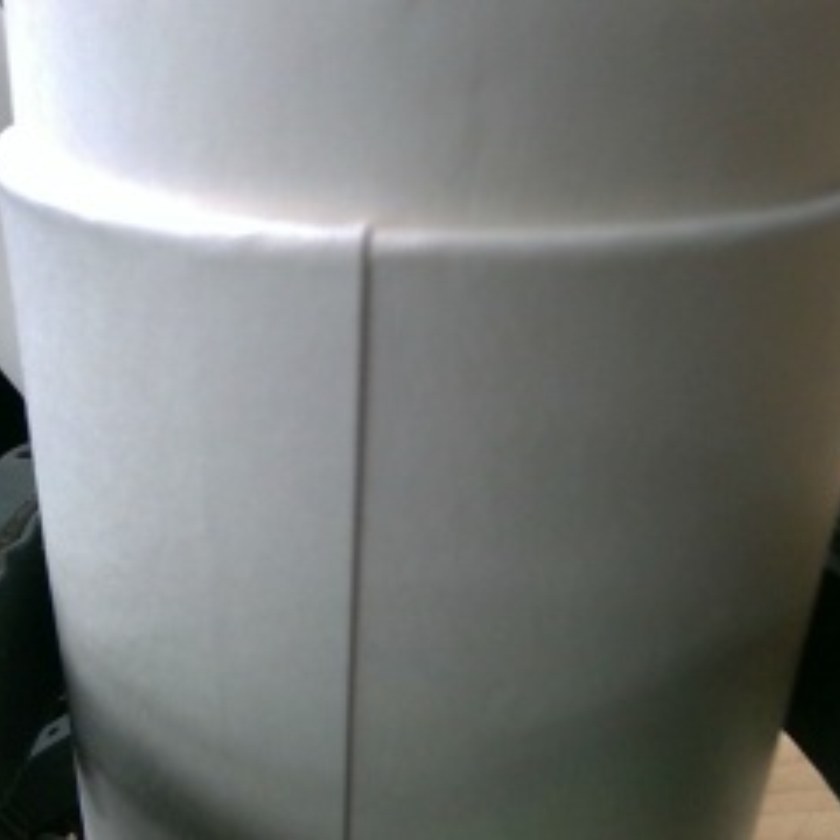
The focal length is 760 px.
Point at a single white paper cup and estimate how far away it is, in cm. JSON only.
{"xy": [432, 491], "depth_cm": 4.9}
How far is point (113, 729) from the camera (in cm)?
6.8
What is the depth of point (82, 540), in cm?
6.2
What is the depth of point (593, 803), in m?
0.06
